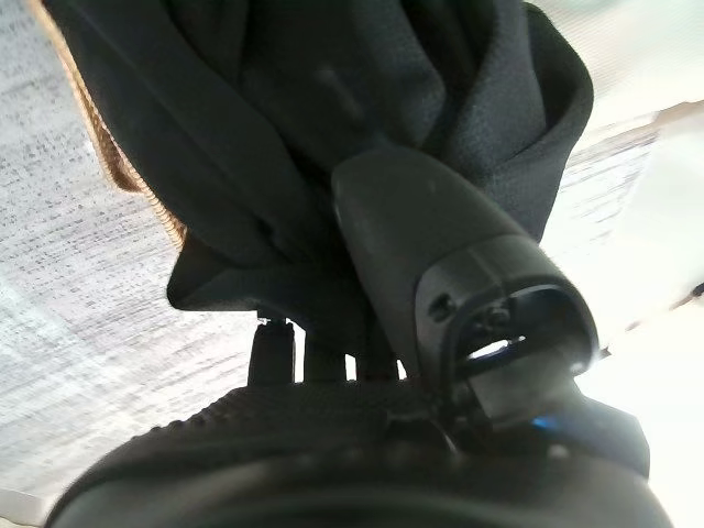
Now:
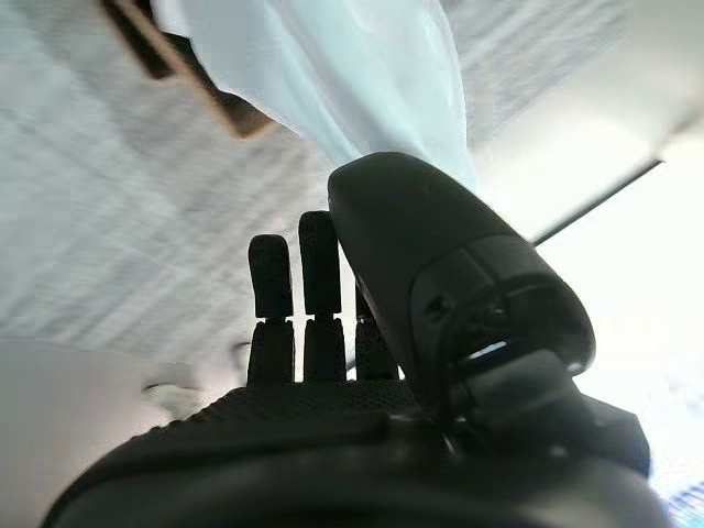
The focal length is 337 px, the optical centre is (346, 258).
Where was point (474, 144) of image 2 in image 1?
hidden
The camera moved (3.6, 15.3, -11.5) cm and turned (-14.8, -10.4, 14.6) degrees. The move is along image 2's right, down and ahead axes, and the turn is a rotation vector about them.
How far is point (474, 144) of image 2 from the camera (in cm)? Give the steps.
In image 1: hidden, so can't triangulate
Estimated depth: about 122.1 cm
